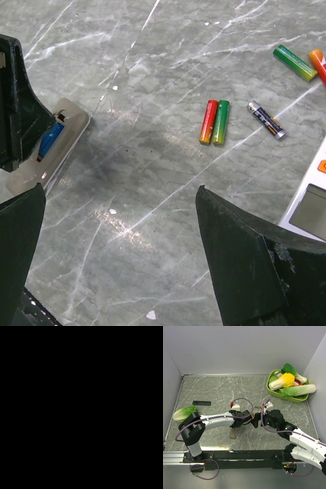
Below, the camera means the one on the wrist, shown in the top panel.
Q1. Looking down the gripper's axis, how far ahead of the tips is the batteries at pixel (210, 122), in centimeters? Just the number.
A1. 11.5

Q2. I need to know whether the wider white remote at pixel (317, 204) is less than 9 cm from the hand's fingertips.
A2. No

Q3. how far is the batteries at pixel (210, 122) off the gripper centerline, left or right, in centimeters?
A3. 8.4 right

